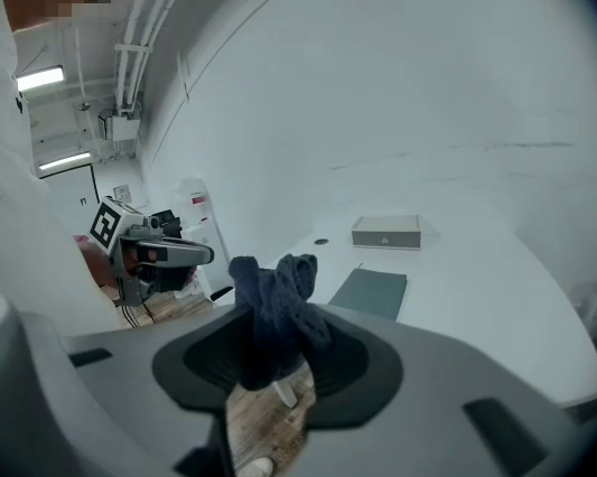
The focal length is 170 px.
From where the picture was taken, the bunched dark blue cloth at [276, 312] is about 3.9in away.
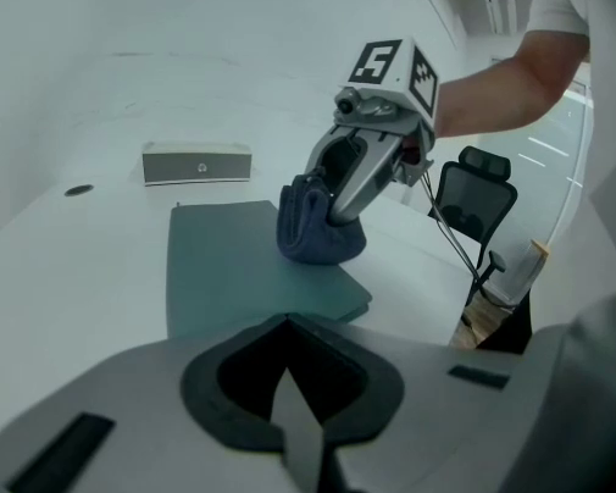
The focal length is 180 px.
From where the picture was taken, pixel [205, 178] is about 13.4in away.
